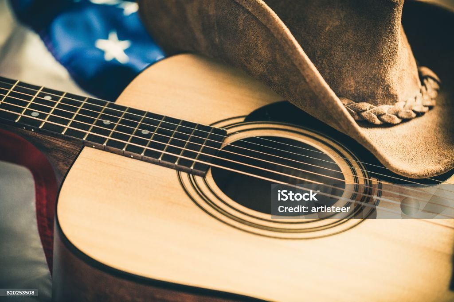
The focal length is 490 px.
Find the depth of the braided hat band. (in cm) Return JSON.
=> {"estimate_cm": 40}
What is the depth value of the guitar soundhole at 280,166? (in cm) Return JSON.
=> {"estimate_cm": 42}
What's the distance from my viewpoint to the fret at 199,156? (in cm) Return JSON.
=> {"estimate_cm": 39}
Determine the length of the guitar soundhole at 280,166. (in cm) Return JSON.
=> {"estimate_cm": 16}
